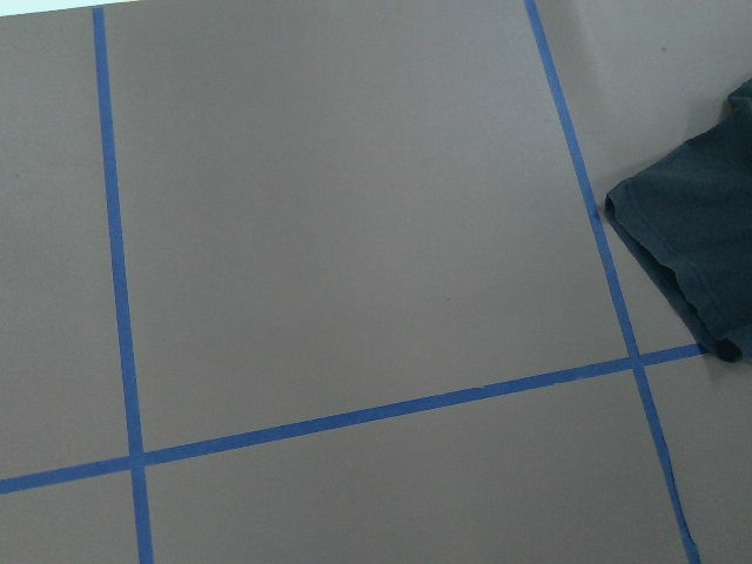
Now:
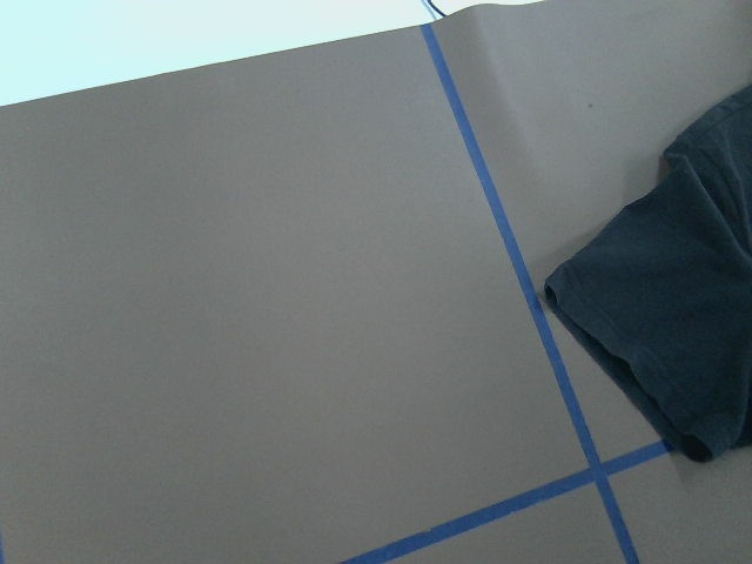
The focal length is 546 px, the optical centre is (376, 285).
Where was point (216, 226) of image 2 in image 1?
[323, 119]
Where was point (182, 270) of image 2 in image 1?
[292, 153]
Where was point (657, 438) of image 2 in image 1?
[692, 341]
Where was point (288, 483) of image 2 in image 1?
[367, 334]
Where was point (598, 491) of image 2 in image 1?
[634, 378]
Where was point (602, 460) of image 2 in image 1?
[641, 352]
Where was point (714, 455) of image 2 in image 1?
[744, 357]
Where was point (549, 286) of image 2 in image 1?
[609, 198]
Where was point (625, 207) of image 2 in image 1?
[686, 141]
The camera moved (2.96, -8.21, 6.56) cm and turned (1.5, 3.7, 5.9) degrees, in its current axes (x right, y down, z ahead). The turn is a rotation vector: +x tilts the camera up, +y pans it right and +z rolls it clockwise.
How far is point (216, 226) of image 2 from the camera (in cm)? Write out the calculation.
Match in image 1: (323, 119)
Lens distortion: small
Corrected for the turn = (323, 119) rotated by (-1.5, -3.7, -5.9) degrees = (272, 141)
Parallax in y = 141 - 226 = -85 px
Pixels from centre = 141 - 285 = -144 px
Depth = (focal length * move down - pixels from centre * move ahead) / parallax = (546 * (-8.21) - (-144) * 6.56) / (-85) = (-4482.66 - (-944.64)) / (-85) = -3538.02 / (-85) = 41.6 cm
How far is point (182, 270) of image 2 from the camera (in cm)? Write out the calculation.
Match in image 1: (292, 153)
Lens distortion: small
Corrected for the turn = (292, 153) rotated by (-1.5, -3.7, -5.9) degrees = (244, 178)
Parallax in y = 178 - 270 = -92 px
Pixels from centre = 178 - 285 = -107 px
Depth = (focal length * move down - pixels from centre * move ahead) / parallax = (546 * (-8.21) - (-107) * 6.56) / (-92) = (-4482.66 - (-701.92)) / (-92) = -3780.74 / (-92) = 41.1 cm
